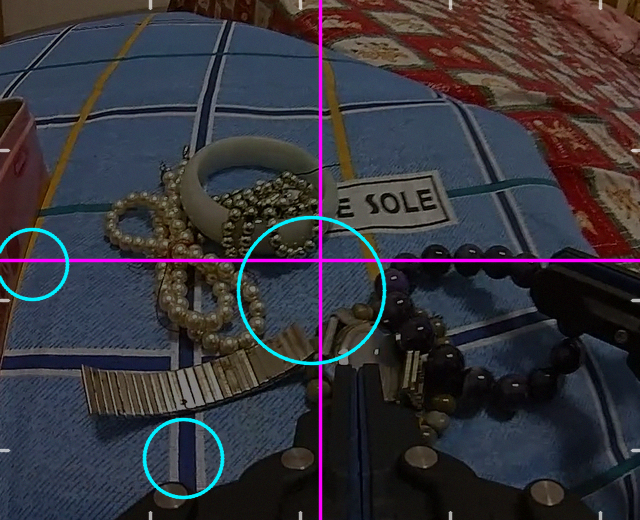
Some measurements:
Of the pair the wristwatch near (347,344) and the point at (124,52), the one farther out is the point at (124,52).
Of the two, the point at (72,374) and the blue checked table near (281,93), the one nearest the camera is the point at (72,374).
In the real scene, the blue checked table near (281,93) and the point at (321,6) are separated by 13.2 inches, point to point.
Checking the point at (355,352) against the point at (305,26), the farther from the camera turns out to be the point at (305,26).
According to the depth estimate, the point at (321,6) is 18.8 inches from the camera.
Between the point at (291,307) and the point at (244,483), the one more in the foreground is the point at (244,483).
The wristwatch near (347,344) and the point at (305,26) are 17.7 inches apart.
